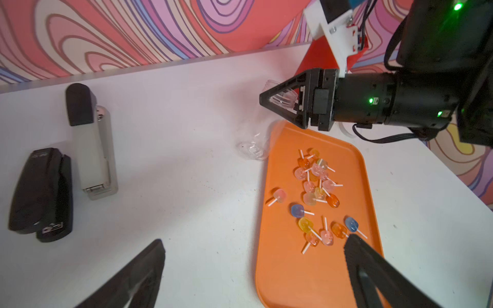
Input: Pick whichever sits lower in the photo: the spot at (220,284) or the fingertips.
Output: The spot at (220,284) is lower in the photo.
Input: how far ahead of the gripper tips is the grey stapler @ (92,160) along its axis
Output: Close to 12.8 centimeters.
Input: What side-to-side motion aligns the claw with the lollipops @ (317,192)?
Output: My estimate is 13.2 centimeters right.
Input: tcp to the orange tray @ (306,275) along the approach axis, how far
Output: Something like 8.8 centimeters.
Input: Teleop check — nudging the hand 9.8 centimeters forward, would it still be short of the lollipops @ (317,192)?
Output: yes
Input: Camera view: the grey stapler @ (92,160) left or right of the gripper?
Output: It's left for the grey stapler @ (92,160).
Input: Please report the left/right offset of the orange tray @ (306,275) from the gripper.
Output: 8.8 centimeters right.
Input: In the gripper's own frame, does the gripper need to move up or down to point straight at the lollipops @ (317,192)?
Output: Move down.
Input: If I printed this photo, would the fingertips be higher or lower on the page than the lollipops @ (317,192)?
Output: In the photo, the fingertips appear lower than the lollipops @ (317,192).
